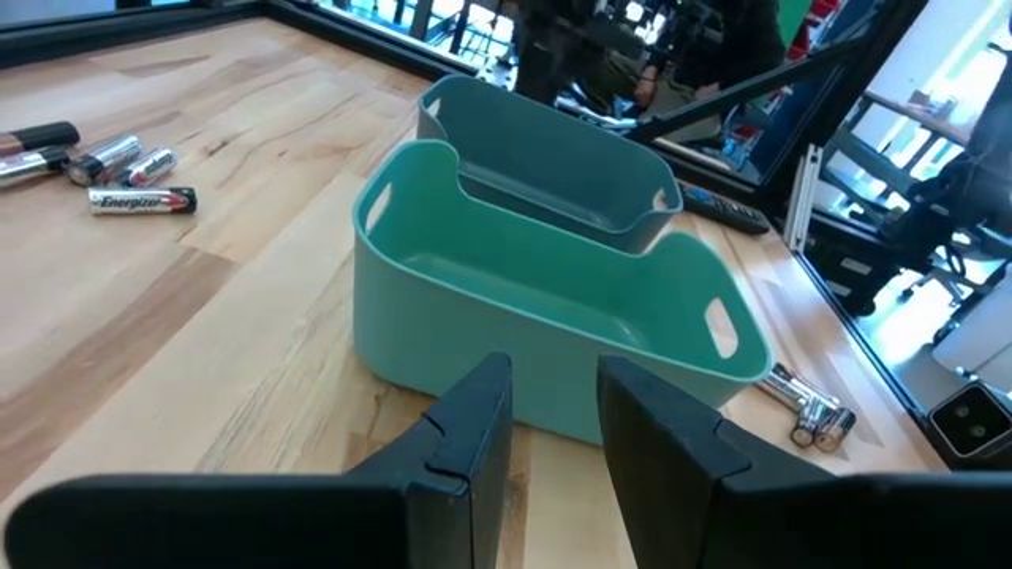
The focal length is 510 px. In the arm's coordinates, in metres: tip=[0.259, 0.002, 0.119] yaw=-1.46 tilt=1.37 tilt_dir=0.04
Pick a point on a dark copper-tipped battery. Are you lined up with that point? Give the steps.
Dark copper-tipped battery: pixel (57, 133)
Where the gripper would land if lowered vertically: below the picture
Error right in the picture: about -0.249 m
Error up in the picture: about 0.203 m
Picture right, in the arm's axes = (cos(yaw), sin(yaw)) = (cos(-1.46), sin(-1.46)) = (0.111, -0.994)
Picture up, in the arm's axes = (-sin(yaw), cos(yaw)) = (0.994, 0.111)
Move = error right * picture right + error up * picture up = -0.249 * (0.111, -0.994) + 0.203 * (0.994, 0.111) = (0.174, 0.270) m
Target = tip + move = (0.259, 0.002) + (0.174, 0.270) = (0.433, 0.272) m
Distance to move = sqrt(0.174^2 + 0.270^2) = 0.321 m
Lined up (within 0.02 m)? 0.321 >= 0.02, so no
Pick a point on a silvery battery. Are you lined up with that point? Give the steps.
Silvery battery: pixel (138, 174)
Where the gripper would land if lowered vertically: below the picture
Error right in the picture: about -0.200 m
Error up in the picture: about 0.190 m
Picture right, in the arm's axes = (cos(yaw), sin(yaw)) = (cos(-1.46), sin(-1.46)) = (0.111, -0.994)
Picture up, in the arm's axes = (-sin(yaw), cos(yaw)) = (0.994, 0.111)
Move = error right * picture right + error up * picture up = -0.200 * (0.111, -0.994) + 0.190 * (0.994, 0.111) = (0.167, 0.220) m
Target = tip + move = (0.259, 0.002) + (0.167, 0.220) = (0.426, 0.222) m
Distance to move = sqrt(0.167^2 + 0.220^2) = 0.276 m
Lined up (within 0.02 m)? 0.276 >= 0.02, so no
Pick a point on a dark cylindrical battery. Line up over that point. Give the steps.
Dark cylindrical battery: pixel (92, 166)
Where the gripper would land if lowered vertically: below the picture
Error right in the picture: about -0.217 m
Error up in the picture: about 0.181 m
Picture right, in the arm's axes = (cos(yaw), sin(yaw)) = (cos(-1.46), sin(-1.46)) = (0.111, -0.994)
Picture up, in the arm's axes = (-sin(yaw), cos(yaw)) = (0.994, 0.111)
Move = error right * picture right + error up * picture up = -0.217 * (0.111, -0.994) + 0.181 * (0.994, 0.111) = (0.156, 0.236) m
Target = tip + move = (0.259, 0.002) + (0.156, 0.236) = (0.415, 0.238) m
Distance to move = sqrt(0.156^2 + 0.236^2) = 0.283 m
Lined up before moving (within 0.02 m)? 0.283 >= 0.02, so no
